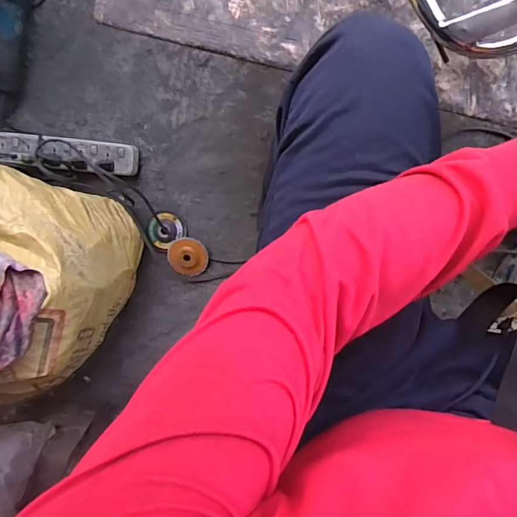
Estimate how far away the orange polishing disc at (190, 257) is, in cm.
94.6
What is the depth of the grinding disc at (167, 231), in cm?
94.1
